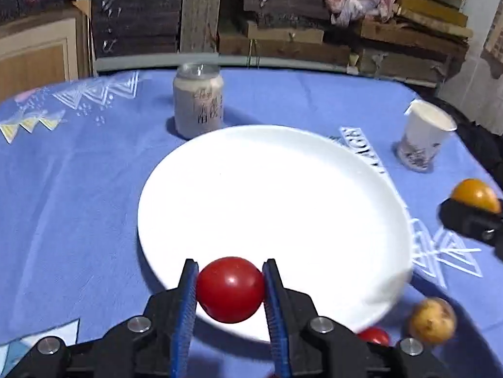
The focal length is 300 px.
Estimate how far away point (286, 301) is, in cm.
9.0
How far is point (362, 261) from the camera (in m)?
0.253
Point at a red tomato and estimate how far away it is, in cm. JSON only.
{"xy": [230, 288], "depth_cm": 10.4}
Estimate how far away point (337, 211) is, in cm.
29.9
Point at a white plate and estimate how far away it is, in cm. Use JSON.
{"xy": [272, 191], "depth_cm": 31.4}
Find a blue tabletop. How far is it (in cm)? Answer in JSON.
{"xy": [39, 191], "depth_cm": 30.1}
